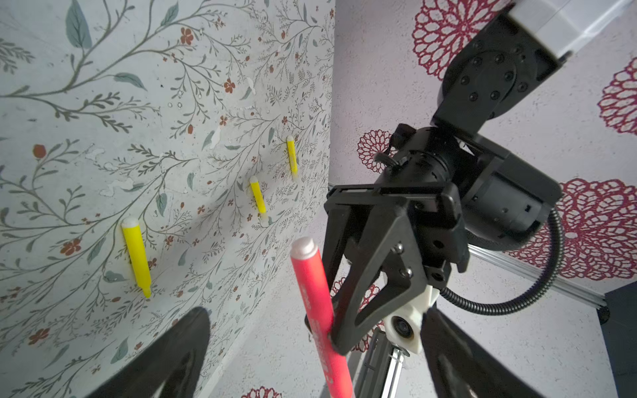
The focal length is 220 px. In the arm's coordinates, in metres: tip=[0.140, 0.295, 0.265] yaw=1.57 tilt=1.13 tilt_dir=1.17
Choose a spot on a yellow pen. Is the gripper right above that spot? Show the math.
Yellow pen: pixel (131, 230)
Spot straight below the gripper: (23, 147)
Gap right in the picture ≈ 0.010 m
Gap up in the picture ≈ -0.108 m
Picture right, in the arm's axes = (cos(yaw), sin(yaw)) = (cos(1.57), sin(1.57)) = (0.001, 1.000)
Picture up, in the arm's axes = (-sin(yaw), cos(yaw)) = (-1.000, 0.001)
Move = gap right × picture right + gap up × picture up = 0.010 × (0.001, 1.000) + (-0.108) × (-1.000, 0.001) = (0.108, 0.010) m
Target = tip + move = (0.140, 0.295) + (0.108, 0.010) = (0.248, 0.305) m
Distance to move = √(0.108² + 0.010²) = 0.108 m
Lined up (within 0.02 m)? 0.108 ≥ 0.02, so no
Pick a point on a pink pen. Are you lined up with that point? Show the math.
Pink pen: pixel (304, 253)
Spot straight below the gripper: (23, 147)
Gap right in the picture ≈ 0.023 m
Gap up in the picture ≈ 0.003 m
Picture right, in the arm's axes = (cos(yaw), sin(yaw)) = (cos(1.57), sin(1.57)) = (0.001, 1.000)
Picture up, in the arm's axes = (-sin(yaw), cos(yaw)) = (-1.000, 0.001)
Move = gap right × picture right + gap up × picture up = 0.023 × (0.001, 1.000) + 0.003 × (-1.000, 0.001) = (-0.003, 0.023) m
Target = tip + move = (0.140, 0.295) + (-0.003, 0.023) = (0.137, 0.318) m
Distance to move = √((-0.003)² + 0.023²) = 0.023 m
Lined up (within 0.02 m)? 0.023 ≥ 0.02, so no
